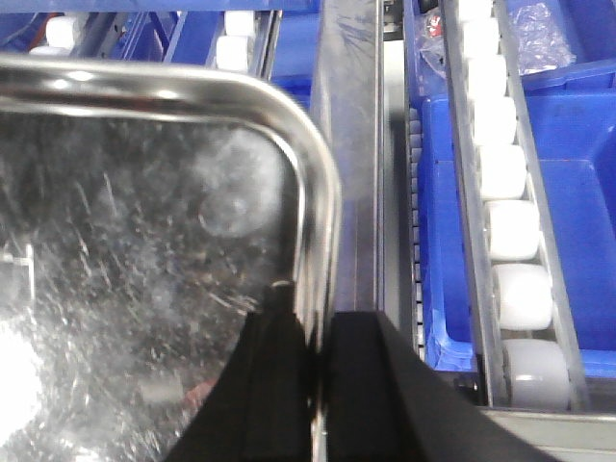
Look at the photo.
What's the depth to the spot at [114, 269]? [mm] Answer in a sentence.
=> From the lens, the spot at [114, 269] is about 145 millimeters away.
How much distance separates the camera from the spot at [492, 413]? [mm] Answer in a sentence.
=> The spot at [492, 413] sits 201 millimeters from the camera.
What's the camera's distance to the spot at [538, 196]? [mm] Answer in a sentence.
=> The distance from the camera to the spot at [538, 196] is 245 millimeters.
Guess how far the spot at [500, 218] is from the lens. [mm] Answer in a sentence.
=> The spot at [500, 218] has a depth from the camera of 239 millimeters.
Quick check: how far is the spot at [492, 413] from the spot at [65, 67]? [mm] Answer in a sentence.
=> Going straight from the spot at [492, 413] to the spot at [65, 67] covers 202 millimeters.
How far off is the spot at [500, 218] from the spot at [114, 269]? [mm] Answer in a sentence.
=> The spot at [114, 269] and the spot at [500, 218] are 183 millimeters apart.
Depth to the spot at [320, 168], please. [mm] Answer in a sentence.
=> The estimated depth of the spot at [320, 168] from the camera is 135 millimeters.
